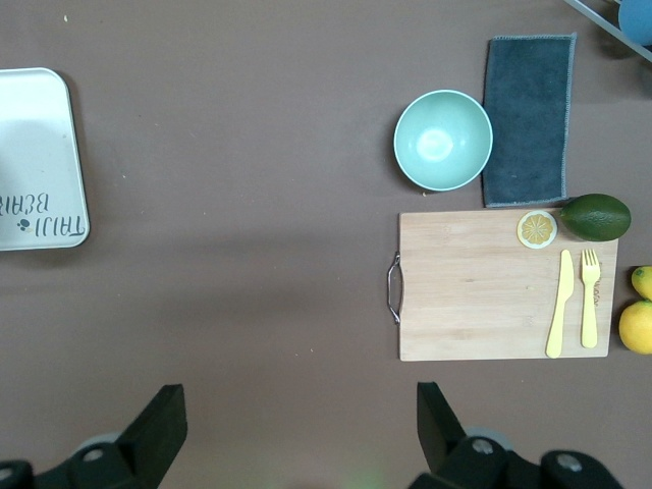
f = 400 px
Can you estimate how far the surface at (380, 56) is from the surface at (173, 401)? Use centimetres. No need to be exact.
56 centimetres
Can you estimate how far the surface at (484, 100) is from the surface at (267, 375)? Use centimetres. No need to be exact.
54 centimetres
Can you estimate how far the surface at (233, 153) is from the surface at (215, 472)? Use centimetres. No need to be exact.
55 centimetres
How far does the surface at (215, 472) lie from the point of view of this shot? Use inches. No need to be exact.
27 inches
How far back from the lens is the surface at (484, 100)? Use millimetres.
571 millimetres
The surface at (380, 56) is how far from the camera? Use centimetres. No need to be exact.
57 centimetres
